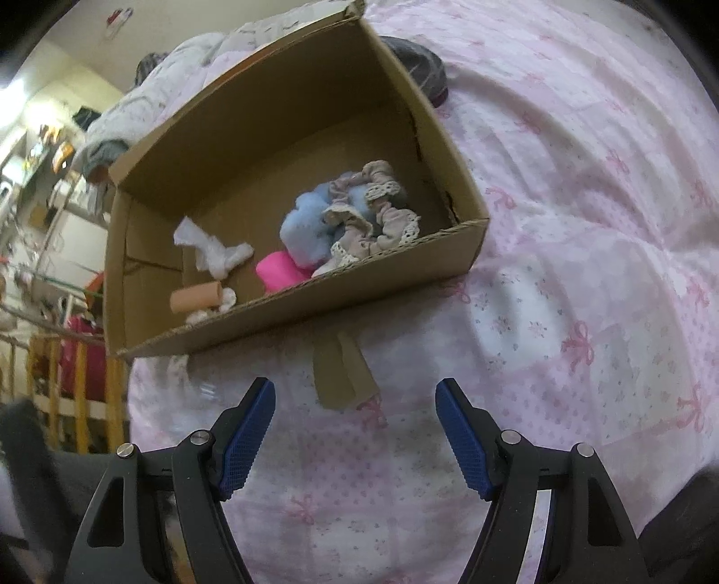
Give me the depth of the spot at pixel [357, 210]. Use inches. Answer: 6.3
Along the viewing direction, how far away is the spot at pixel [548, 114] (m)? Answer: 0.148
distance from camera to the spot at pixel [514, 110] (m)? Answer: 0.172
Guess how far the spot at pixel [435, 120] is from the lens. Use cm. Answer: 9.0
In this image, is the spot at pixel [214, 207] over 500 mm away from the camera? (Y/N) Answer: N
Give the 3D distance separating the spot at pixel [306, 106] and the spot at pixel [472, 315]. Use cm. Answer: 21.5
